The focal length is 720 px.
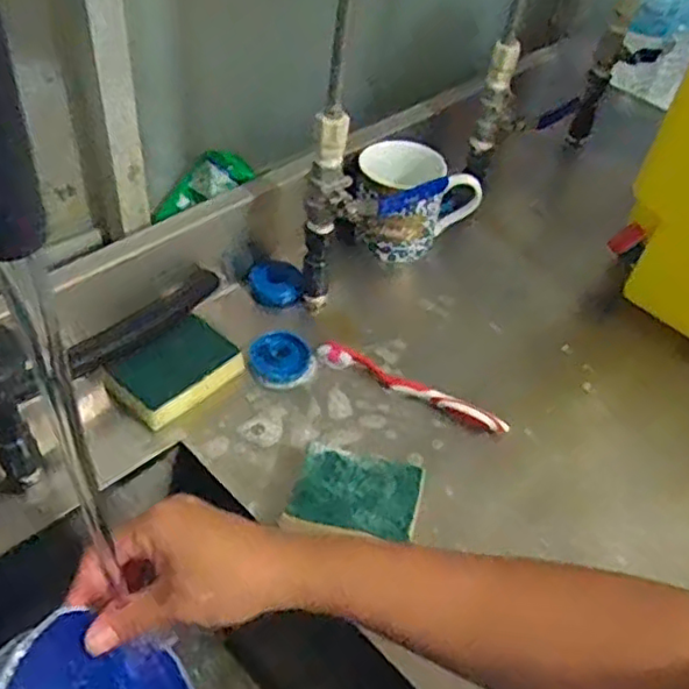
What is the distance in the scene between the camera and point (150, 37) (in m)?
0.63

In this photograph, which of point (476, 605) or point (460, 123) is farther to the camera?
point (460, 123)

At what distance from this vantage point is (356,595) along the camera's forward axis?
0.36 metres

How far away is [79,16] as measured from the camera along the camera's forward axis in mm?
561

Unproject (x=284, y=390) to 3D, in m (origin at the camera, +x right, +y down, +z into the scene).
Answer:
(-0.054, 0.041, 0.645)

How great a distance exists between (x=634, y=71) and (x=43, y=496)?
104.6cm

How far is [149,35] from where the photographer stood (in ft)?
2.07

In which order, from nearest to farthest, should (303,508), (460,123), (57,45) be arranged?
(303,508) → (57,45) → (460,123)

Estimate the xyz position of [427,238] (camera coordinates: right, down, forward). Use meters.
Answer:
(0.089, -0.113, 0.765)

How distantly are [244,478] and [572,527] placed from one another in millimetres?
269

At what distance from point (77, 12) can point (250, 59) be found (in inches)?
6.78

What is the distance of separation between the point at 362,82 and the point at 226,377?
449 millimetres

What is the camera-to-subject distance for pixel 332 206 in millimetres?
613

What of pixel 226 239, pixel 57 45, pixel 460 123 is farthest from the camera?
pixel 460 123

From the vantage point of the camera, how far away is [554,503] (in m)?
0.60

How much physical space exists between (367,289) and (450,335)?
0.350 feet

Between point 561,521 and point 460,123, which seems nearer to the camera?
point 561,521

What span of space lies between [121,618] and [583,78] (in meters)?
0.84

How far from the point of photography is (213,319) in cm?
73.6

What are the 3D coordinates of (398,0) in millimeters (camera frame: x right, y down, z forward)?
(62, -392, 819)

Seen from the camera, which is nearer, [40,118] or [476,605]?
[476,605]

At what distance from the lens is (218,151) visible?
725mm

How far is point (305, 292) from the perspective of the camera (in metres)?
0.71
